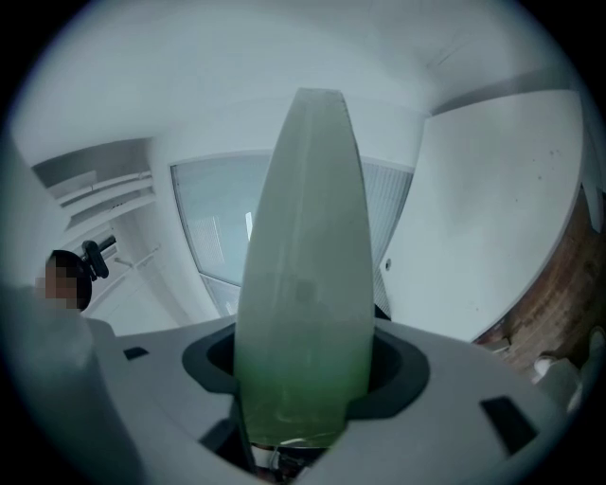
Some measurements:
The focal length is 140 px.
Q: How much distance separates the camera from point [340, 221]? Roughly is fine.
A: 8 cm
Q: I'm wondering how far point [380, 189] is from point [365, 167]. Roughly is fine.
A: 13 cm
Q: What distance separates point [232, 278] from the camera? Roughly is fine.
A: 124 cm
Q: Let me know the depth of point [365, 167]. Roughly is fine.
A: 61 cm
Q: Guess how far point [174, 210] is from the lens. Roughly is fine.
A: 100 cm
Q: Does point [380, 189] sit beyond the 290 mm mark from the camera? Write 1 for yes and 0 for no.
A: 1
